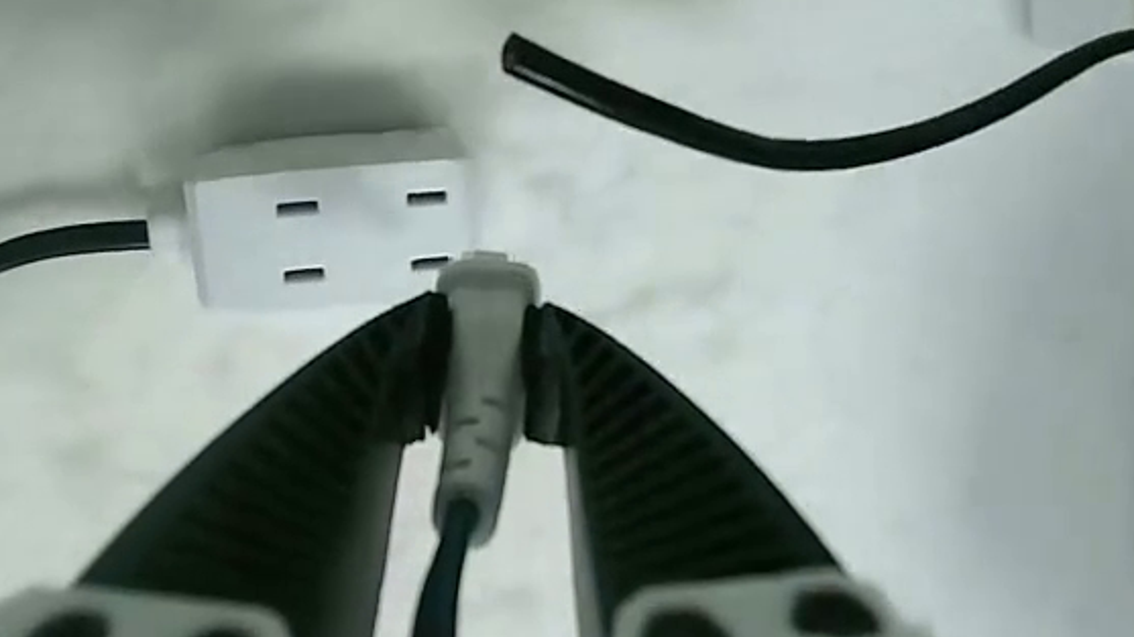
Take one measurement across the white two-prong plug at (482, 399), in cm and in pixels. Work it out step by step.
True span ~ 1.1 cm
Edge pixels: (444, 399), (524, 400)
Span in the image = sqrt((524 - 444)**2 + (400 - 399)**2) = 80 px
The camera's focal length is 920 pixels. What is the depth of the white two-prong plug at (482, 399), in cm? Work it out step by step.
Distance from the camera = focal length * true span / span in the image = 920 * 1.1 / 80 = 12.7 cm
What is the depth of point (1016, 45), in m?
0.20
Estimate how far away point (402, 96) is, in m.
0.17
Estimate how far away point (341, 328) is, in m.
0.18
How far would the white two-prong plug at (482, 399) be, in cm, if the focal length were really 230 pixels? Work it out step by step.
Distance from the camera = focal length * true span / span in the image = 230 * 1.1 / 80 = 3.2 cm
